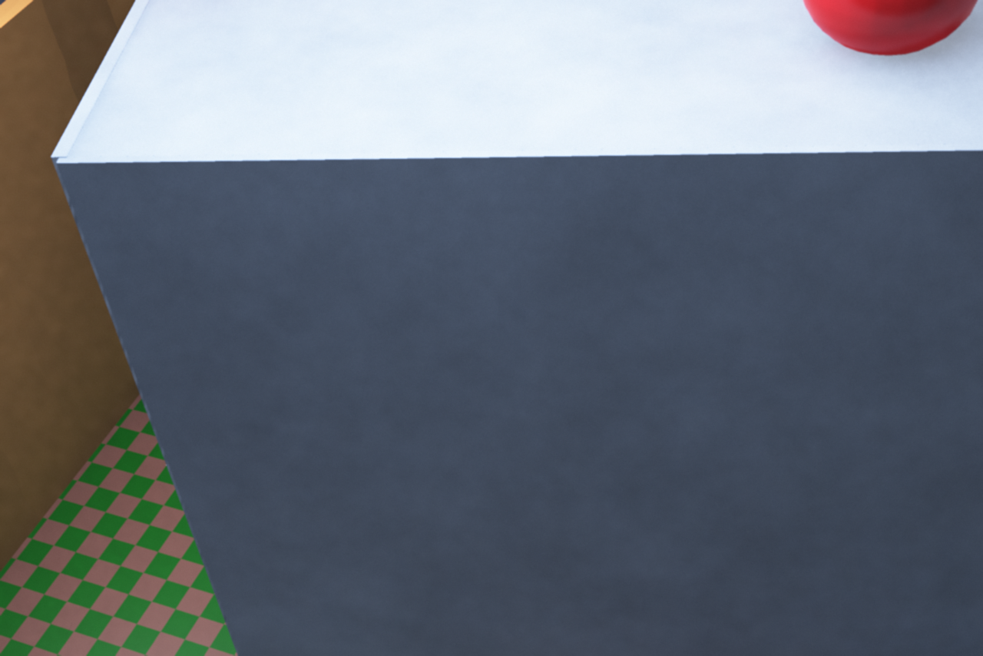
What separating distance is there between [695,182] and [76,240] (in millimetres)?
675

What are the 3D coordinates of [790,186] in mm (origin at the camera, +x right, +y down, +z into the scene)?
(116, -55, 528)

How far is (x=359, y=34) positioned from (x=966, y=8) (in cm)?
25.7

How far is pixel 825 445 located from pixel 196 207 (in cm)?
30.3

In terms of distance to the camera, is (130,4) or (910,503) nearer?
(910,503)

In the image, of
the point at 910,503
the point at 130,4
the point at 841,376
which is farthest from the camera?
the point at 130,4

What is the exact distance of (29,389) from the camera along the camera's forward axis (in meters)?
1.05

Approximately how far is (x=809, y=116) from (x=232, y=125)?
0.23 metres

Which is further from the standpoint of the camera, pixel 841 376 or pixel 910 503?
pixel 910 503

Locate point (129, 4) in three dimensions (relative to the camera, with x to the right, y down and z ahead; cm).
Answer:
(-28.6, -25.6, 107.1)

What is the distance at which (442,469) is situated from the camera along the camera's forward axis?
66.4cm

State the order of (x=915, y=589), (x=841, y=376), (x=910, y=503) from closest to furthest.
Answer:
(x=841, y=376) < (x=910, y=503) < (x=915, y=589)

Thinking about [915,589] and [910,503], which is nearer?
[910,503]

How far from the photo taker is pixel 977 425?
60.9 centimetres

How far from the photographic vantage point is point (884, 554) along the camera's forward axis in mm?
678

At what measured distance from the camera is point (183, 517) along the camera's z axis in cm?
108.8

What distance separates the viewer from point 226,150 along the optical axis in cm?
54.9

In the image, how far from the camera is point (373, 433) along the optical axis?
2.132ft

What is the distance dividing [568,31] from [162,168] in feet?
0.60

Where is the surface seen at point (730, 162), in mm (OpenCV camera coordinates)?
(92, -64, 522)

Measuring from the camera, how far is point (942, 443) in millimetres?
619

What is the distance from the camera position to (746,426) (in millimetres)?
623

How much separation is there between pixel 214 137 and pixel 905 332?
0.30 m
